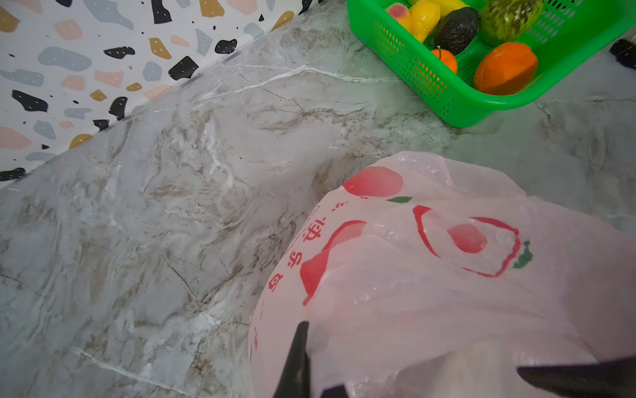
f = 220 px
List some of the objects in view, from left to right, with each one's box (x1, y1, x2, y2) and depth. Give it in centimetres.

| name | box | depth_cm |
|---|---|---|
| green plastic basket | [347, 0, 636, 128] | 33.6 |
| yellow lemon | [410, 0, 441, 42] | 36.4 |
| small orange fruit | [432, 49, 458, 74] | 33.5 |
| dark avocado | [434, 7, 479, 56] | 33.9 |
| small orange fruit | [474, 42, 538, 96] | 31.1 |
| green round fruit | [480, 0, 544, 46] | 33.2 |

